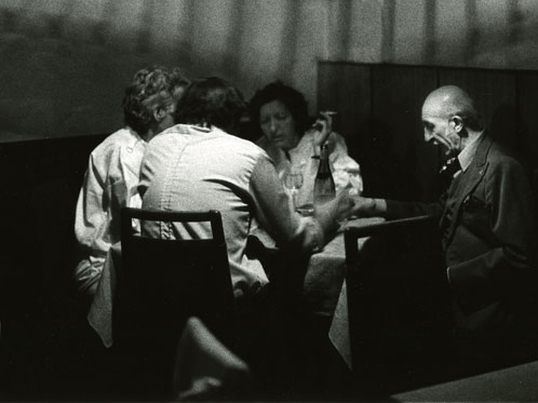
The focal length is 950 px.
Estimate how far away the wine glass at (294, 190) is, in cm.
397.7
